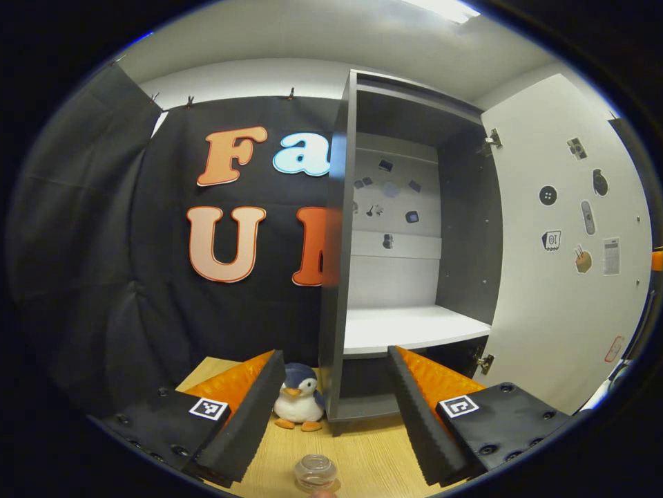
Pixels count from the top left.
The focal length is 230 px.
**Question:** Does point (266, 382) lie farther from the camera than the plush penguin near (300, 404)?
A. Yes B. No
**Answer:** B.

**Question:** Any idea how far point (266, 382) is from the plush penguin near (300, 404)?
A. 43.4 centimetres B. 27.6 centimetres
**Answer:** A.

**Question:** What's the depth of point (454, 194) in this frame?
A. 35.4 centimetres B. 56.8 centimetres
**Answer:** B.

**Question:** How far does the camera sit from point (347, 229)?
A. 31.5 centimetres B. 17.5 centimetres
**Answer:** A.

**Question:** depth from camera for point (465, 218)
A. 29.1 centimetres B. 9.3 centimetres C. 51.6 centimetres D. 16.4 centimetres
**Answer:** C.

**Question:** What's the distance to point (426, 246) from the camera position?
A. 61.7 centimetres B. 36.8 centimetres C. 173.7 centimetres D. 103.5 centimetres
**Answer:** A.

